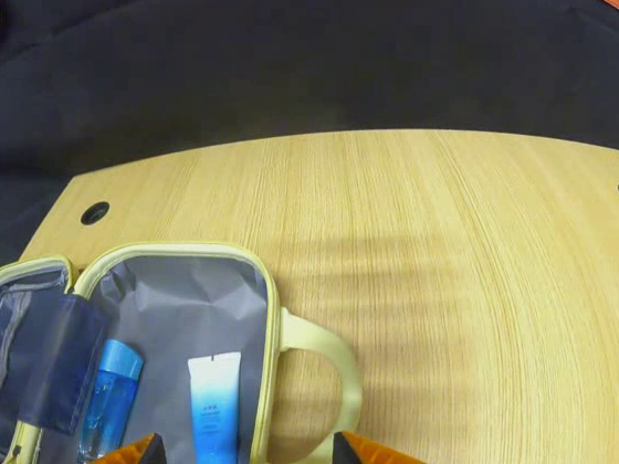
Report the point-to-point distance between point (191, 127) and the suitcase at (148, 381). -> The vector from point (191, 127) to the suitcase at (148, 381) has a length of 412 millimeters.
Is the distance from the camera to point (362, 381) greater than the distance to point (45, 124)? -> No
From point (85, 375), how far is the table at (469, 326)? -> The distance of point (85, 375) from the table at (469, 326) is about 363 millimeters.
